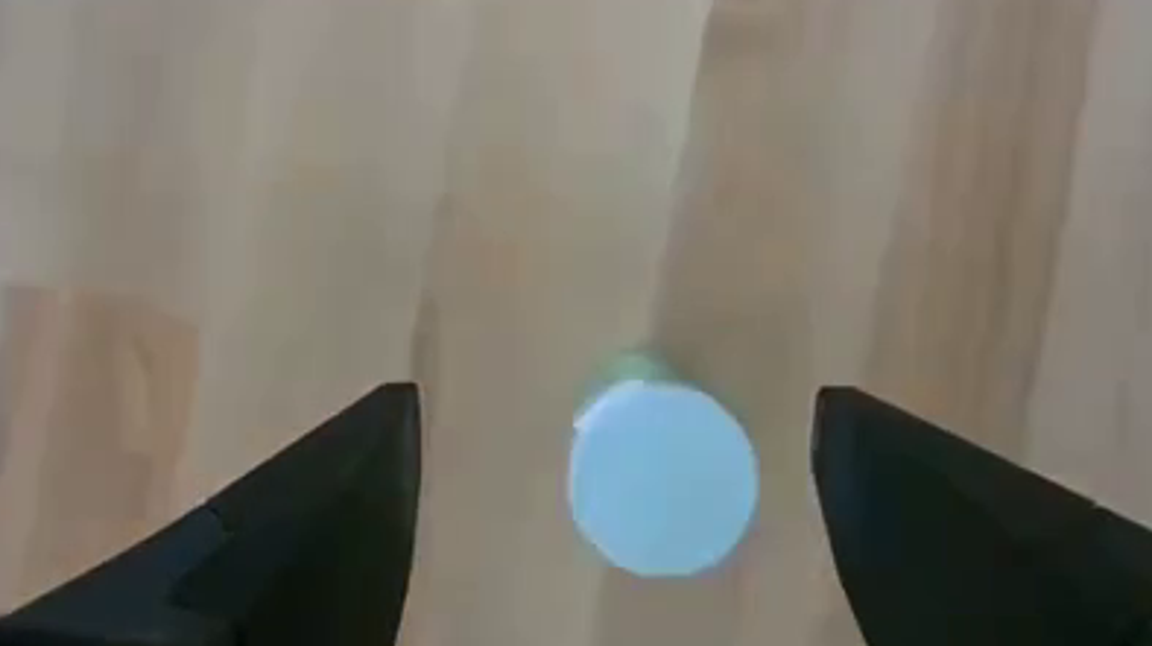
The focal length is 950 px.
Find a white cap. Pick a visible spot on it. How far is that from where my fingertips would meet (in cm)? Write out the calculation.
Where the fingertips would meet: pixel (622, 425), depth ≈ 11.0 cm
White cap: pixel (659, 477), depth ≈ 13.1 cm
Forward = object depth - fingertip depth = 13.1 - 11.0 = 2.1 cm
Right of the fingertips ≈ 0.7 cm
Down from the fingertips ≈ 1.1 cm
Straight-line distance = √(forward² + right² + down²) = √(2.1² + 0.7² + 1.1²) = 2.5 cm
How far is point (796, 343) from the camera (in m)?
0.187
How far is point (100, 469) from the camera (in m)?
0.193
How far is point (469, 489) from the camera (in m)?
0.191
